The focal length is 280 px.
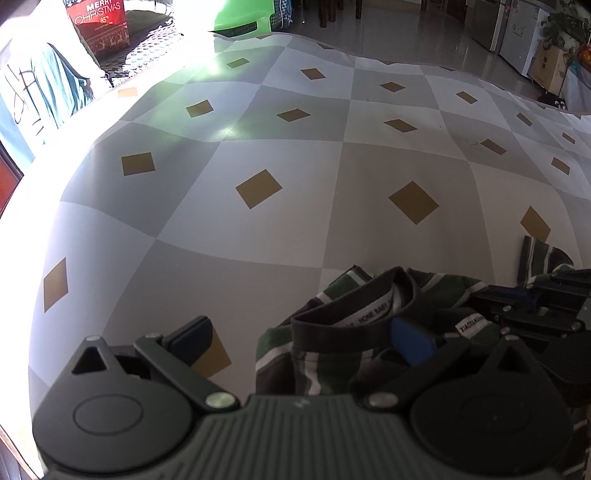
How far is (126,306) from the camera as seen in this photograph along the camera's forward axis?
20.2 centimetres

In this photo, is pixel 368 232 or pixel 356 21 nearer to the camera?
pixel 368 232

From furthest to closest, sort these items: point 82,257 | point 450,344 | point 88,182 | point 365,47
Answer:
point 365,47 > point 88,182 > point 82,257 > point 450,344

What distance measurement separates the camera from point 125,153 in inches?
11.73

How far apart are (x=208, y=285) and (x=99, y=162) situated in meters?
0.240

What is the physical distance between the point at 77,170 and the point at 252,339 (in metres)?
0.318

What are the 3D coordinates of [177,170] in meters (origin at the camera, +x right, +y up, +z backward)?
(-0.158, 0.108, -0.313)

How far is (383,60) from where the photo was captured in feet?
1.874

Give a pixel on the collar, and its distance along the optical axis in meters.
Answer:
(343, 317), 0.152 meters

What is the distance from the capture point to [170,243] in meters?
0.253

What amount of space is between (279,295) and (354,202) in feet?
0.397

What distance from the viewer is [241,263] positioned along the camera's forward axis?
248mm

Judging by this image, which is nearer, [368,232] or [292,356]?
[292,356]

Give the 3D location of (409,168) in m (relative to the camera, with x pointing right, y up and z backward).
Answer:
(0.126, 0.102, -0.295)

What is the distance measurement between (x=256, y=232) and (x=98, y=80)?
486 mm

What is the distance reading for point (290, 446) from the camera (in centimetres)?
4.6

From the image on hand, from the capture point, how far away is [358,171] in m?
0.296

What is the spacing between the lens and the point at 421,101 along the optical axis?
1.418ft
